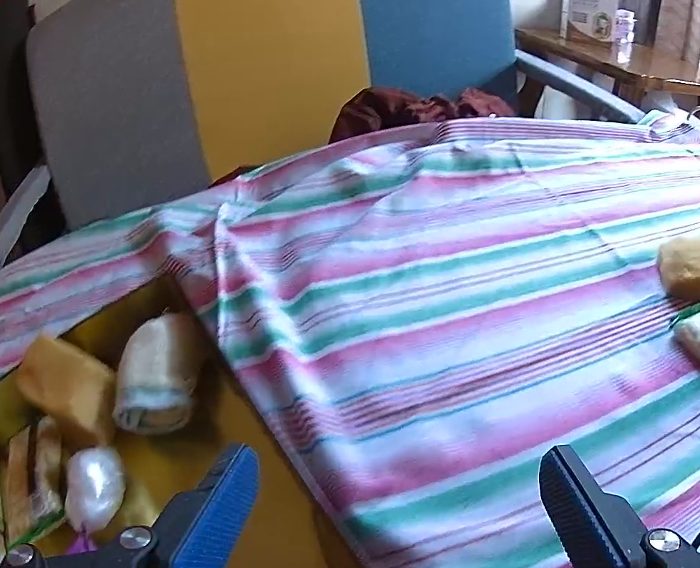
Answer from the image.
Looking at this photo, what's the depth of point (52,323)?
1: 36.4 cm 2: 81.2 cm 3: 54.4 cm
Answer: 1
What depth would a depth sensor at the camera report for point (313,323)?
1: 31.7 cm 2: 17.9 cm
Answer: 1
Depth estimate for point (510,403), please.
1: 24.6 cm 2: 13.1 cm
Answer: 1
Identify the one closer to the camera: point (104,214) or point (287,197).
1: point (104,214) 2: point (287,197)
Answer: 2
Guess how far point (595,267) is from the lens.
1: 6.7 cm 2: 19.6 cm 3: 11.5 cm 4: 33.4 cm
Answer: 4
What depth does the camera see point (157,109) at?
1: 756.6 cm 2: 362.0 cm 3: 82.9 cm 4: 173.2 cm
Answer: 3
